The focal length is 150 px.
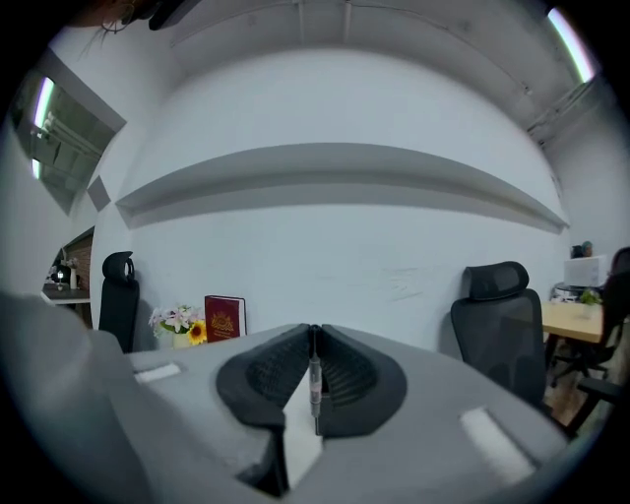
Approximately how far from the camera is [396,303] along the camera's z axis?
508mm

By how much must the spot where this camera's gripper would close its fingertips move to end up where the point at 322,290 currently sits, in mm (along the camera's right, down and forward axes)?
(26, 90, 414)

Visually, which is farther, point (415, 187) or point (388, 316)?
point (415, 187)

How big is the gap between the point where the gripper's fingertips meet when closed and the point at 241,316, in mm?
444

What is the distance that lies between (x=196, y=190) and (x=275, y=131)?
49.5 cm

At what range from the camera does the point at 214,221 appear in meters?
0.56

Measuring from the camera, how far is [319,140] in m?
0.42

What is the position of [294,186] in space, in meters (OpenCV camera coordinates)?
(-0.091, -0.264, 0.578)

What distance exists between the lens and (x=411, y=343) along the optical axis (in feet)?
1.58

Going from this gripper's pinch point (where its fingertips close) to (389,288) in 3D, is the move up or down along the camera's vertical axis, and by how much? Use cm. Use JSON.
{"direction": "down", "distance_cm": 8.9}

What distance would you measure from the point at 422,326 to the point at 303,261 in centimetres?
54.9

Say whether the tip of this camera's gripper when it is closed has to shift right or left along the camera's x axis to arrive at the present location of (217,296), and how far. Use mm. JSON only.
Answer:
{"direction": "left", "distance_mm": 345}

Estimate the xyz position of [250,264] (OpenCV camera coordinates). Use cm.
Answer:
(-25.4, 5.1, 53.8)

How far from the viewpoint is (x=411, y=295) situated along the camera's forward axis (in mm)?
510

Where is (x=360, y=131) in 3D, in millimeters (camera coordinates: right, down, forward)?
(154, -421, 430)

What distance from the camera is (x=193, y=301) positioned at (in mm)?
519

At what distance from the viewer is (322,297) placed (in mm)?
517

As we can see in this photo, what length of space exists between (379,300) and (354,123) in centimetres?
66.1

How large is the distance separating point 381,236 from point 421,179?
0.37m

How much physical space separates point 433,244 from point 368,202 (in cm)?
33.3

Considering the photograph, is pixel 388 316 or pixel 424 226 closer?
pixel 388 316

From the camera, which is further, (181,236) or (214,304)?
(181,236)

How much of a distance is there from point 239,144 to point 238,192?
208 mm

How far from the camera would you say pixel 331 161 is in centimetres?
51.9

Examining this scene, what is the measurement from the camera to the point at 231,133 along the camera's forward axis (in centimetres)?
43.9
